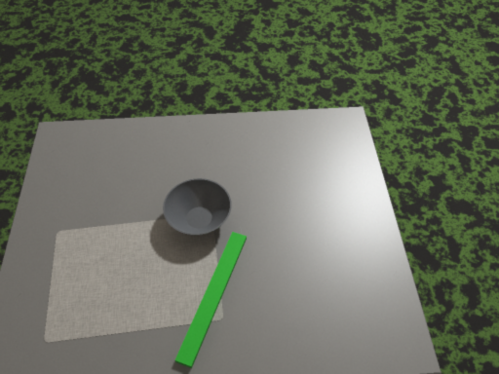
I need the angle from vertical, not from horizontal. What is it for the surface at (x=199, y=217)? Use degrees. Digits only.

90

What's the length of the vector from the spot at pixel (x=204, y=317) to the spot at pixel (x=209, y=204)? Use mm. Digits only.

269

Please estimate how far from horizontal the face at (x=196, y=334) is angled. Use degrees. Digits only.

0

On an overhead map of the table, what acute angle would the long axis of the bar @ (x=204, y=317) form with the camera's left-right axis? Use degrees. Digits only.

70

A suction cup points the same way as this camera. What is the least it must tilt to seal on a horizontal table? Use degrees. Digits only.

37

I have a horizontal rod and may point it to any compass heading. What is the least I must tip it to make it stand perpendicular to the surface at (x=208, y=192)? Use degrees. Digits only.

42

